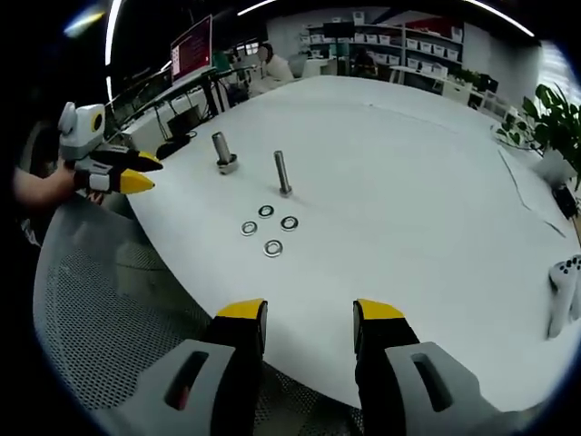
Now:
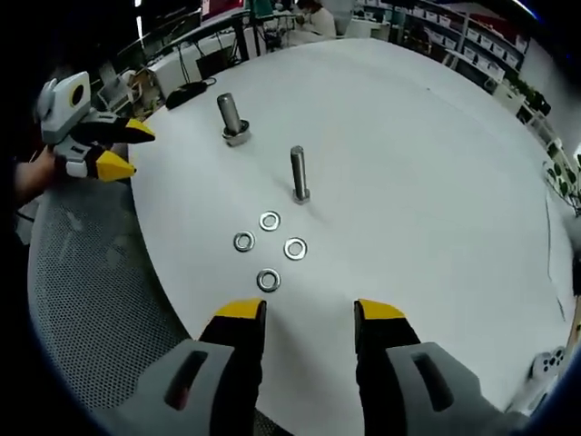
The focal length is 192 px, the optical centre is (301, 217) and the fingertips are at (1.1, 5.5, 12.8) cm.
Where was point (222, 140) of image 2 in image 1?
[216, 170]
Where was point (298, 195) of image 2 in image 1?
[283, 190]
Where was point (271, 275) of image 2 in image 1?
[274, 245]
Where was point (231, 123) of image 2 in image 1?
[223, 155]
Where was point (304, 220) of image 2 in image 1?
[293, 207]
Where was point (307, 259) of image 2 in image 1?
[299, 229]
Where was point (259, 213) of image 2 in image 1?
[256, 208]
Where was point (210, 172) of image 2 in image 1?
[210, 193]
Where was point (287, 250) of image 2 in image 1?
[283, 226]
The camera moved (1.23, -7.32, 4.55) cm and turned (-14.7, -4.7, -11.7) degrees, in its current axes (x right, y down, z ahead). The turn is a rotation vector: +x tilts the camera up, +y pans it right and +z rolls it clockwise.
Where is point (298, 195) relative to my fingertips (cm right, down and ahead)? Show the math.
Match in image 1: (283, 190)
Lens distortion: small
Without the rotation = (283, 190) rotated by (14.7, 4.7, 11.7) degrees = (310, 135)
Parallax in y = 135 − 195 = -60 px
Pixels from centre = 135 − 217 = -82 px
Depth = (focal length × move down − pixels from centre × move ahead) / parallax = (192 × (-7.32) − (-82) × 4.55) / (-60) = (-1405.44 − (-373.1)) / (-60) = -1032.34 / (-60) = 17.2 cm
Right of the camera = (x − centre x) × depth / focal length = (298 − 301) × 17.2 / 192 = -0.3 cm
Down from the camera = (y − centre y) × depth / focal length = (195 − 217) × 17.2 / 192 = -2.0 cm
From the fingertips = (right, down, depth) − fingertips = (-0.3, -2.0, 17.2) − (1.1, 5.5, 12.8) = (-1.4, -7.5, 4.4) cm
If I closed now, would that point be between the fingertips? no
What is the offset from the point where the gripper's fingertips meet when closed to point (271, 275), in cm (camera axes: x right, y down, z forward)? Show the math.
Match in image 1: (274, 245)
Lens distortion: small
Without the rotation = (274, 245) rotated by (14.7, 4.7, 11.7) degrees = (290, 191)
Parallax in y = 191 − 275 = -84 px
Pixels from centre = 191 − 217 = -26 px
Depth = (focal length × move down − pixels from centre × move ahead) / parallax = (192 × (-7.32) − (-26) × 4.55) / (-84) = (-1405.44 − (-118.3)) / (-84) = -1287.14 / (-84) = 15.3 cm
Right of the camera ≈ -2.5 cm
Down from the camera ≈ 4.8 cm
From the fingertips = (right, down, depth) − fingertips = (-2.5, 4.8, 15.3) − (1.1, 5.5, 12.8) = (-3.6, -0.7, 2.5) cm
If I closed now, would that point be between the fingertips? no
